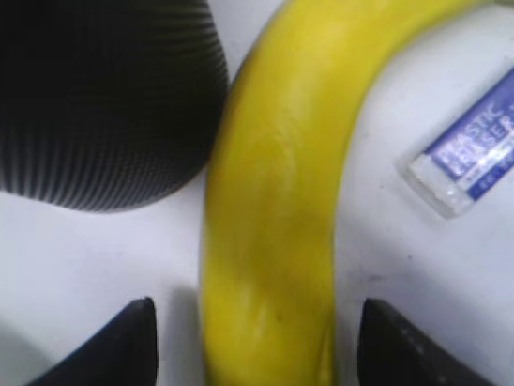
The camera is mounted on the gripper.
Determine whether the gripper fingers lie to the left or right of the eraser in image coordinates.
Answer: left
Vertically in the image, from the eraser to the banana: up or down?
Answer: down
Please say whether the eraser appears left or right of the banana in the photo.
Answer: right
